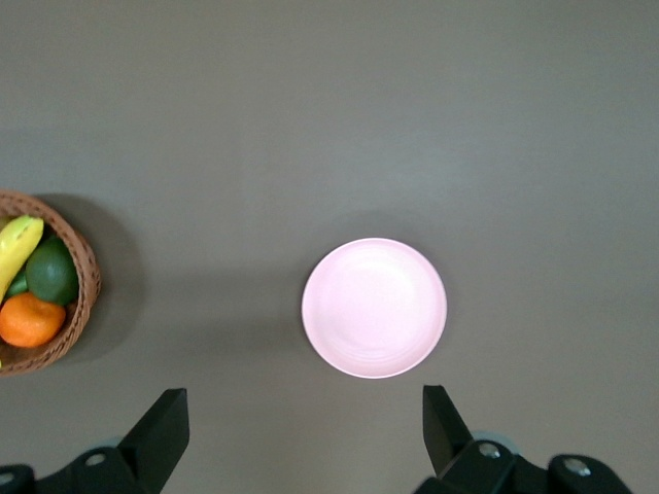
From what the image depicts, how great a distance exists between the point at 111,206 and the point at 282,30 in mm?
343

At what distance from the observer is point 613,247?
555 mm

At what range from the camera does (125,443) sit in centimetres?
11.5

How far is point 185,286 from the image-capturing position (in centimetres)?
57.2

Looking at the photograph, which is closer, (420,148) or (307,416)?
(420,148)

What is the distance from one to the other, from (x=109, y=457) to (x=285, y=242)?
1.522 feet

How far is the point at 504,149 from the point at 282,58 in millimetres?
329

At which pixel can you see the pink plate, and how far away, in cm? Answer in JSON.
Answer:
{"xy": [373, 309], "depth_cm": 56.3}

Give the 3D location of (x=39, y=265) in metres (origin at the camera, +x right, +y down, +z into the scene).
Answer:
(-0.369, 0.021, 0.498)

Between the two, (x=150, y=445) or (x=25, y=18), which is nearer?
(x=150, y=445)

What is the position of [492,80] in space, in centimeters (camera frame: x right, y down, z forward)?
(21.9, -22.9, 53.9)

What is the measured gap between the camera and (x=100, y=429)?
594 mm

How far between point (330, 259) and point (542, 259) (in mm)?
299

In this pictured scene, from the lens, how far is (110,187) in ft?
1.844

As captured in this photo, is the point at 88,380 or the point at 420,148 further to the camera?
the point at 88,380

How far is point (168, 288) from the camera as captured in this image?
57.3cm

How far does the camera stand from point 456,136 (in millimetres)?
546

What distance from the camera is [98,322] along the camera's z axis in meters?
0.579
